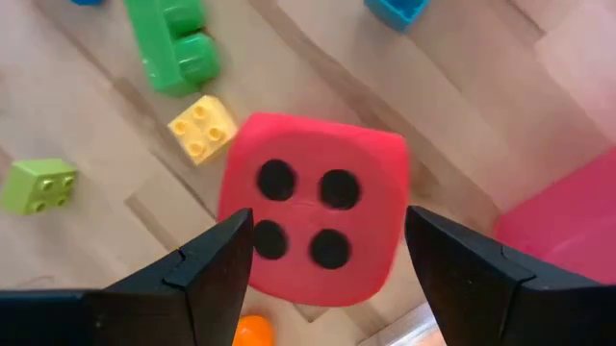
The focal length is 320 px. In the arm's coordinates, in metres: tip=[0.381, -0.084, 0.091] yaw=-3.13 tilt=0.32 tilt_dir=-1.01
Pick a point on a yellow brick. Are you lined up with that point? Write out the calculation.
Yellow brick: at (201, 127)
Spot straight below the gripper: (342, 213)
Offset right in the image ≈ -0.092 m
Offset up in the image ≈ 0.038 m
Image right, in the arm's axes = (cos(yaw), sin(yaw)) = (cos(-3.13), sin(-3.13)) = (-1.000, -0.012)
Image up, in the arm's axes = (-sin(yaw), cos(yaw)) = (0.012, -1.000)
Move = offset right · image right + offset up · image up = -0.092 · (-1.000, -0.012) + 0.038 · (0.012, -1.000) = (0.092, -0.037) m
Target = tip + move = (0.381, -0.084) + (0.092, -0.037) = (0.473, -0.121) m
Length of the move = √(0.092² + (-0.037)²) = 0.099 m
Lined up (within 0.02 m)? 0.099 ≥ 0.02, so no
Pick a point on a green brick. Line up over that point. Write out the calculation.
Green brick: at (178, 48)
Spot straight below the gripper: (342, 213)
Offset right in the image ≈ -0.100 m
Offset up in the image ≈ 0.084 m
Image right, in the arm's axes = (cos(yaw), sin(yaw)) = (cos(-3.13), sin(-3.13)) = (-1.000, -0.012)
Image up, in the arm's axes = (-sin(yaw), cos(yaw)) = (0.012, -1.000)
Move = offset right · image right + offset up · image up = -0.100 · (-1.000, -0.012) + 0.084 · (0.012, -1.000) = (0.101, -0.083) m
Target = tip + move = (0.381, -0.084) + (0.101, -0.083) = (0.482, -0.167) m
Length of the move = √(0.101² + (-0.083)²) = 0.131 m
Already lined up (within 0.02 m)? 0.131 ≥ 0.02, so no
